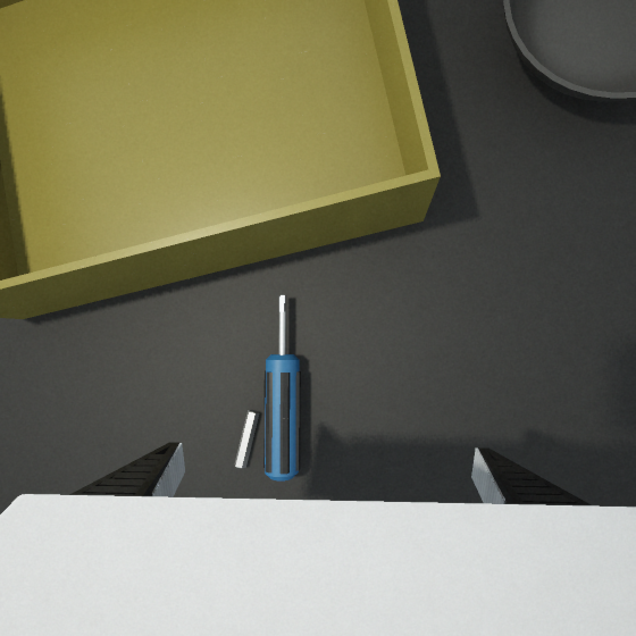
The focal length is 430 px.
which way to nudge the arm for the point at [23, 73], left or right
left
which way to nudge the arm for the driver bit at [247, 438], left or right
left
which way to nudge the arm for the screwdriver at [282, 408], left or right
left
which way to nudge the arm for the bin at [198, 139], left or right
left
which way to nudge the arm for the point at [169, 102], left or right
left
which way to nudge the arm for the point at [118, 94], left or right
left
